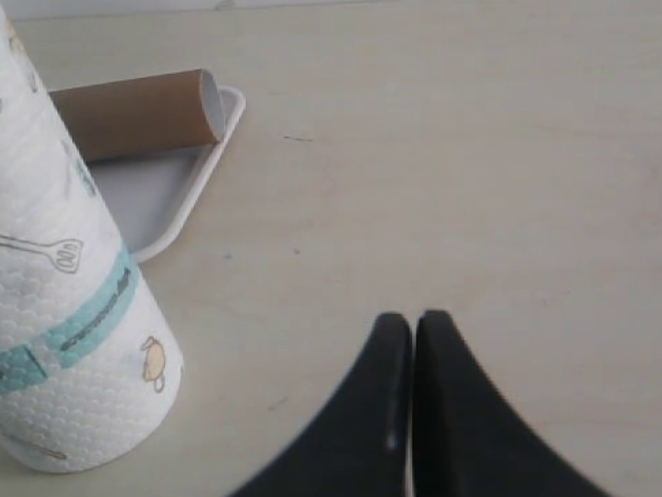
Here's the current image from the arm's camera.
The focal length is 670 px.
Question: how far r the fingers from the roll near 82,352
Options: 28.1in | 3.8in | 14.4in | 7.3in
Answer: 7.3in

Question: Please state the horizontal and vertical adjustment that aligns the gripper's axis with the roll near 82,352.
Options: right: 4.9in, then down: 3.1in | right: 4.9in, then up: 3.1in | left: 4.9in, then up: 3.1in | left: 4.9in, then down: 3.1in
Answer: left: 4.9in, then down: 3.1in

